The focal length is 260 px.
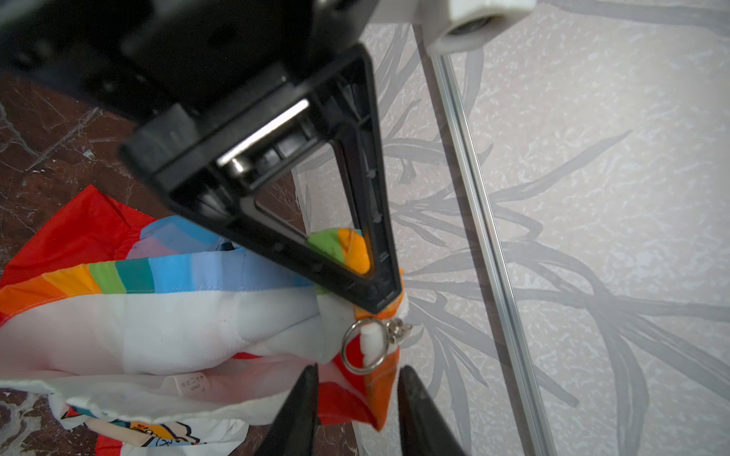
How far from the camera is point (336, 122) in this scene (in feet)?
0.25

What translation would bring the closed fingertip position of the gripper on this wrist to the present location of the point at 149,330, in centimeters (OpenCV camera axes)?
(-12.1, 0.5, 5.7)

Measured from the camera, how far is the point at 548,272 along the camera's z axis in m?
0.43

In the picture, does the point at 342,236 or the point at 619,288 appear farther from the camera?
the point at 619,288

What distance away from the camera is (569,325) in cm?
41.7

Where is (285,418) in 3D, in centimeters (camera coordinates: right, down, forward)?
(-1.8, 4.7, 6.8)

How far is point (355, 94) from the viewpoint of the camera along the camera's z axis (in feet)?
0.24

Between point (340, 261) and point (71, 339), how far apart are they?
0.21 metres

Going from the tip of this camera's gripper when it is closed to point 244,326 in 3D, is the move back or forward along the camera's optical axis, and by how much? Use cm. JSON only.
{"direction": "forward", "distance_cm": 3.6}

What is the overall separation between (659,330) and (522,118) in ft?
1.15

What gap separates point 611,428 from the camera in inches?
15.76

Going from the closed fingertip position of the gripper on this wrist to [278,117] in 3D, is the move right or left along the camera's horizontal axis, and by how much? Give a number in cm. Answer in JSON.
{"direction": "left", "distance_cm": 1.9}

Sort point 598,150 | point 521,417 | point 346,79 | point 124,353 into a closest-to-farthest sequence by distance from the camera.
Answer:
1. point 346,79
2. point 124,353
3. point 598,150
4. point 521,417

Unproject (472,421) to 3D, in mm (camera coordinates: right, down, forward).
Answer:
(230, 356, 508)

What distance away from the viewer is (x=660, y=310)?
0.36 meters

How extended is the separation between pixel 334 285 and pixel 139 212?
392 mm

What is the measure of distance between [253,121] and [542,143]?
0.49 m

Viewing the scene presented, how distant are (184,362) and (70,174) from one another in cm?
31.9

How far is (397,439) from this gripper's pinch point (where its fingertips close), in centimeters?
64.5

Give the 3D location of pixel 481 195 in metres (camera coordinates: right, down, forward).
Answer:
(0.208, -0.053, 0.426)

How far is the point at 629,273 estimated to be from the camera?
14.82 inches

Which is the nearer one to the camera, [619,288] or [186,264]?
[186,264]

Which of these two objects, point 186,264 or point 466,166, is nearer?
point 186,264

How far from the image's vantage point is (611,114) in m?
0.37

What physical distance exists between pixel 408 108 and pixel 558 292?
408 millimetres

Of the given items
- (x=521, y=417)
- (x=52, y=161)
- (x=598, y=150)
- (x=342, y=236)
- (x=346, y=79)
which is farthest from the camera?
(x=521, y=417)

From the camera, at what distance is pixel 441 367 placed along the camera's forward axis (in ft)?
1.74
